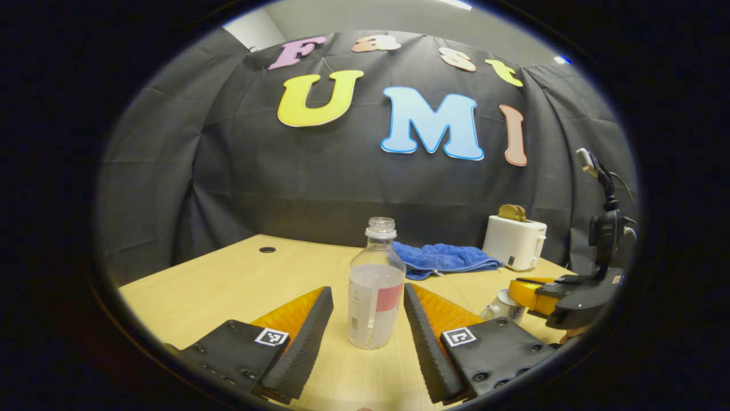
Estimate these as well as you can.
the point at (232, 108) depth (from camera) = 0.57 m
depth reading for the point at (227, 168) = 0.61 m
range the point at (313, 217) to the point at (288, 140) = 0.34 m
the point at (313, 217) depth (from camera) = 0.62 m
